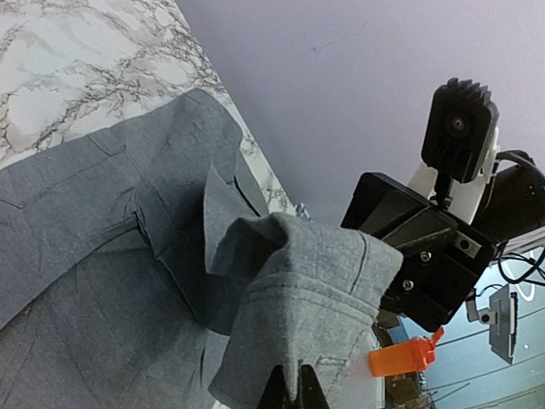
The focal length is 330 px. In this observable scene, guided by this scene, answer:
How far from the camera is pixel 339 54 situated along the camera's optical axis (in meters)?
0.554

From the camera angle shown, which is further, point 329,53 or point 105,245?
point 329,53

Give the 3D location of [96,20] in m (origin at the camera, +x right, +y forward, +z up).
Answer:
(-0.215, 0.315, 0.221)

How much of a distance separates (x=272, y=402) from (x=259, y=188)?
463 millimetres

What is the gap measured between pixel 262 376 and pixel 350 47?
0.584 m

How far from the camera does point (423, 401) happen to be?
3.089m

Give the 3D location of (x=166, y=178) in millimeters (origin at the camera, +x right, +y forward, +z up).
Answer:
(-105, 311, 25)

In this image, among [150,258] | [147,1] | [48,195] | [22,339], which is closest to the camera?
[22,339]

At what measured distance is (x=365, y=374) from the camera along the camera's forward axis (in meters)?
0.690

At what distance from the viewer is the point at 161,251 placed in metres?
0.276

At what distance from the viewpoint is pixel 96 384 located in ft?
0.609

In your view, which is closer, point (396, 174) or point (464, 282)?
point (464, 282)

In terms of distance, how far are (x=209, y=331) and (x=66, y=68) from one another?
0.980 feet

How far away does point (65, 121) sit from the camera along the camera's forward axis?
249mm

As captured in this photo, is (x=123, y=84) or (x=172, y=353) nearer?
(x=172, y=353)

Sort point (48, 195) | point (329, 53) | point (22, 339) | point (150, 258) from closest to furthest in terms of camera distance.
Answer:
1. point (22, 339)
2. point (48, 195)
3. point (150, 258)
4. point (329, 53)

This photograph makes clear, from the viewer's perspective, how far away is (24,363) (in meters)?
0.148

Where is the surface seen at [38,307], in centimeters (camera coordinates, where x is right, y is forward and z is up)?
(-15.8, 17.3, -6.8)

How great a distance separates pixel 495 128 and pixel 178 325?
0.284 m

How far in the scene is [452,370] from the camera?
292.2cm

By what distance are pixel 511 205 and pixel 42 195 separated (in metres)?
0.353

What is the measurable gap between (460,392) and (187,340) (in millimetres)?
4161

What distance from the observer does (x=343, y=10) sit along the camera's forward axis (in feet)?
1.684
